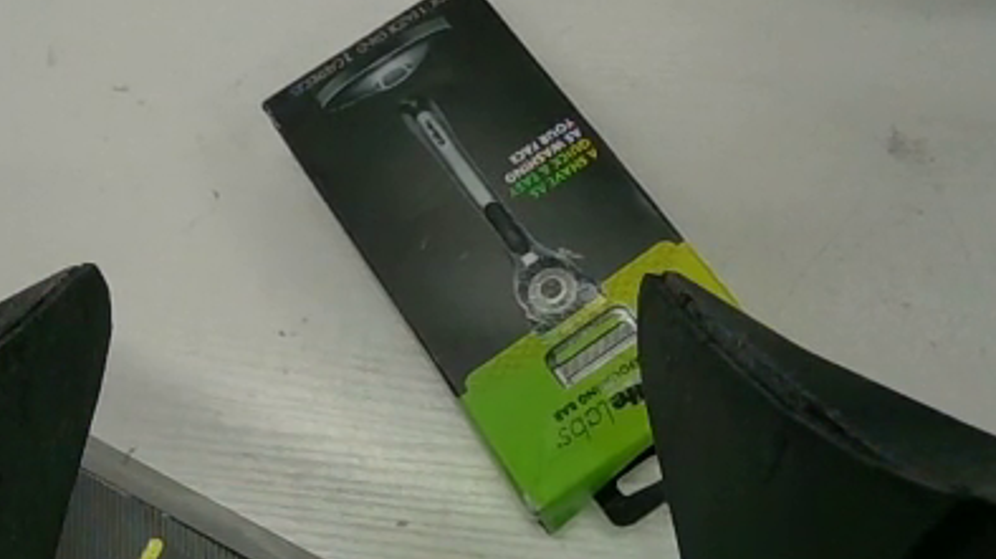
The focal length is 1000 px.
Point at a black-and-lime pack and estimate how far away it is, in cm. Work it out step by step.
Pixel: (491, 211)
Opposite edges: (416, 333), (636, 186)
Apparent span = sqrt((636 - 416)**2 + (333 - 186)**2) = 265 px
True span ~ 9.5 cm
Depth = focal length * true span / apparent span = 1000 * 9.5 / 265 = 35.8 cm
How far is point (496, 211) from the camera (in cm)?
35.9
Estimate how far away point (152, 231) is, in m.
0.432
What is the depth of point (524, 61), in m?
0.380
